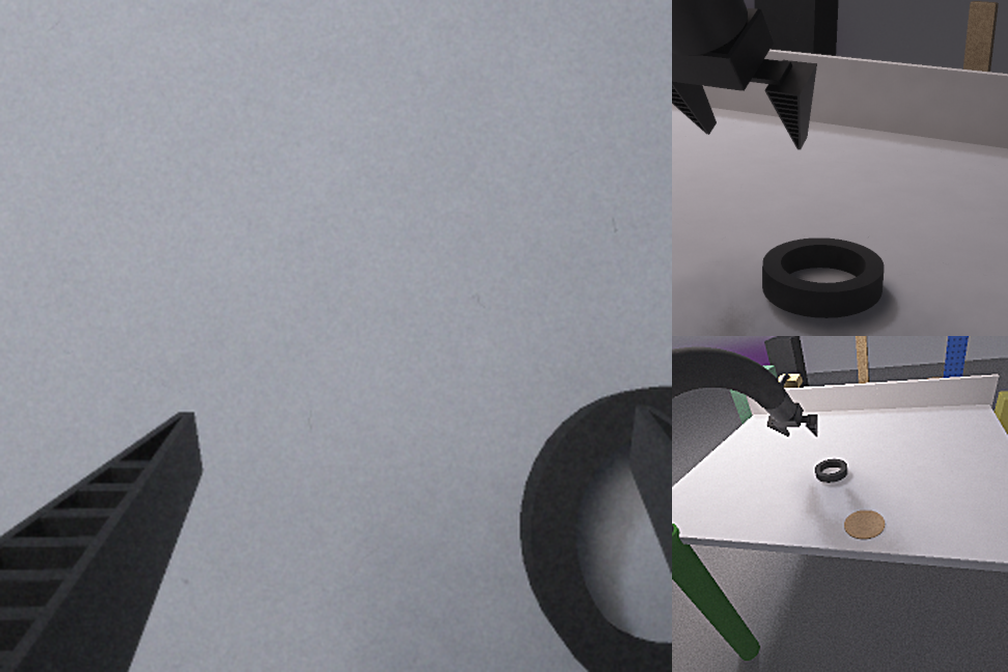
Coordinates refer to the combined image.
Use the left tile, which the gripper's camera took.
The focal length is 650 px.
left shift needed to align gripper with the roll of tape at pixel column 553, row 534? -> No.
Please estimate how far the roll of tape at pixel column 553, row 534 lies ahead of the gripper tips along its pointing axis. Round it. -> 2 in or so.
